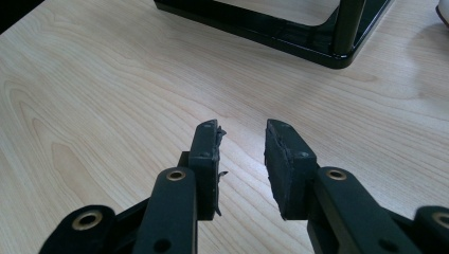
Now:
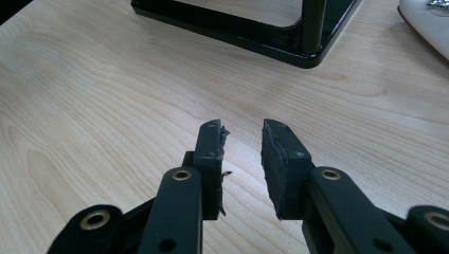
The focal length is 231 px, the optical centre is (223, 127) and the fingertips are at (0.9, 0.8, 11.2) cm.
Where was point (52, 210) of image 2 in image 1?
[77, 202]
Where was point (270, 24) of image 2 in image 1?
[299, 23]
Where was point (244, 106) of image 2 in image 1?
[271, 105]
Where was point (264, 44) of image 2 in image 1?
[292, 43]
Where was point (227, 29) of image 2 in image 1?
[254, 26]
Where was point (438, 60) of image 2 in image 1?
out of view
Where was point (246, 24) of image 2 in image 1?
[273, 22]
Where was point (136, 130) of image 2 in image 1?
[160, 126]
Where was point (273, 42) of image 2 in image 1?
[302, 42]
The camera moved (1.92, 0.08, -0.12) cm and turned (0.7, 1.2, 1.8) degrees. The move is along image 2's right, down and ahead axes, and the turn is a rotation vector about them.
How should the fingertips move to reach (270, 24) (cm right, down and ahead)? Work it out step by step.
Match in image 1: (299, 23)
Lens distortion: small
With the camera's turn undone = (299, 23) rotated by (-0.7, -1.2, -1.8) degrees = (290, 25)
Disparity in x = 290 - 270 = 20 px
Pixels from centre = 290 - 223 = 67 px
Depth = (focal length * move right - pixels from centre * move ahead) / disparity = (231 * 1.92 - 67 * (-0.12)) / 20 = (443.52 - (-8.04)) / 20 = 451.56 / 20 = 22.6 cm
Right of the camera = (x - centre x) * depth / focal length = (270 - 223) * 22.6 / 231 = 4.6 cm
Down from the camera = (y - centre y) * depth / focal length = (24 - 127) * 22.6 / 231 = -10.1 cm
From the fingertips = (right, down, depth) - fingertips = (4.6, -10.1, 22.6) - (0.9, 0.8, 11.2) = (3.7, -10.9, 11.4) cm
Between the fingers? no
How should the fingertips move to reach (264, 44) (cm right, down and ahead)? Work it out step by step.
Match in image 1: (292, 43)
Lens distortion: small
With the camera's turn undone = (292, 43) rotated by (-0.7, -1.2, -1.8) degrees = (284, 45)
Disparity in x = 284 - 264 = 20 px
Pixels from centre = 284 - 223 = 61 px
Depth = (focal length * move right - pixels from centre * move ahead) / disparity = (231 * 1.92 - 61 * (-0.12)) / 20 = (443.52 - (-7.32)) / 20 = 450.84 / 20 = 22.5 cm
Right of the camera = (x - centre x) * depth / focal length = (264 - 223) * 22.5 / 231 = 4.0 cm
Down from the camera = (y - centre y) * depth / focal length = (44 - 127) * 22.5 / 231 = -8.1 cm
From the fingertips = (right, down, depth) - fingertips = (4.0, -8.1, 22.5) - (0.9, 0.8, 11.2) = (3.1, -8.9, 11.3) cm
Between the fingers? no
